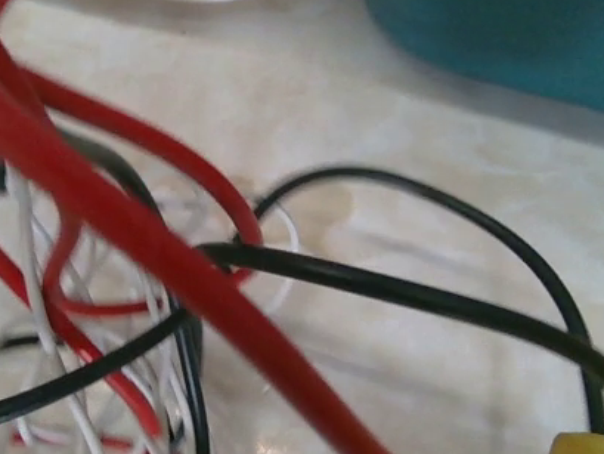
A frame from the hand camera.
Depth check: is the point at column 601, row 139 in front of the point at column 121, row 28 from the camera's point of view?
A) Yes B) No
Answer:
A) Yes
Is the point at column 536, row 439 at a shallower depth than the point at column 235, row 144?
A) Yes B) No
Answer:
A) Yes
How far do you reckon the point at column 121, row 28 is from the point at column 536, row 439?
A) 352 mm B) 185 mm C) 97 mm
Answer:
B) 185 mm
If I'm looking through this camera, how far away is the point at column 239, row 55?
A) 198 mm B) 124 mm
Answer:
A) 198 mm
